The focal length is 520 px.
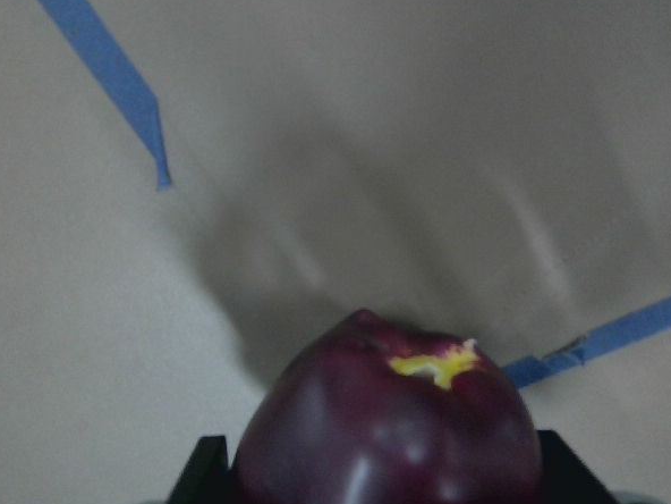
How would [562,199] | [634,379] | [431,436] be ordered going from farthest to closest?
[634,379]
[562,199]
[431,436]

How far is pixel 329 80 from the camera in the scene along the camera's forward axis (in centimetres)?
12.2

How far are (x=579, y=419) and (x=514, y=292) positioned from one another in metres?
0.051

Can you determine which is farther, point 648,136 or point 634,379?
point 634,379

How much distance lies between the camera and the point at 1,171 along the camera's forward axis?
138mm

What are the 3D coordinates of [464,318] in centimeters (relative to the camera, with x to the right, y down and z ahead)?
(3.6, 1.9, 14.6)

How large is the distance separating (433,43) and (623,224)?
66 millimetres

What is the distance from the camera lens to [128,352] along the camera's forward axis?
0.527 feet

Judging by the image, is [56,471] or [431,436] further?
[56,471]

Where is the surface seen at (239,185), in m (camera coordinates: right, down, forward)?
(-0.025, -0.017, 0.135)

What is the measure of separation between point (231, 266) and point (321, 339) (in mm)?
33

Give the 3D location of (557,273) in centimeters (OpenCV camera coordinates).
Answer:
(5.9, 0.6, 13.8)

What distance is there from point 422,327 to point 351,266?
0.028 meters

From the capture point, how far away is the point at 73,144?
13.3 centimetres

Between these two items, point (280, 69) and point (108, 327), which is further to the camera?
point (108, 327)

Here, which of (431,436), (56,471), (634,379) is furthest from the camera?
(56,471)

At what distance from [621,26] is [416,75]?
0.045 m

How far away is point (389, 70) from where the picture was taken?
12.0 cm

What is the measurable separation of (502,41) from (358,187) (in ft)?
0.153

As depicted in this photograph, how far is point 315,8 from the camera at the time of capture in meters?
0.116

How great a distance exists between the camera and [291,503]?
4.31 inches

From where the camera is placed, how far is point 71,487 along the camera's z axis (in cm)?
18.9

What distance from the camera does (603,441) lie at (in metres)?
0.162
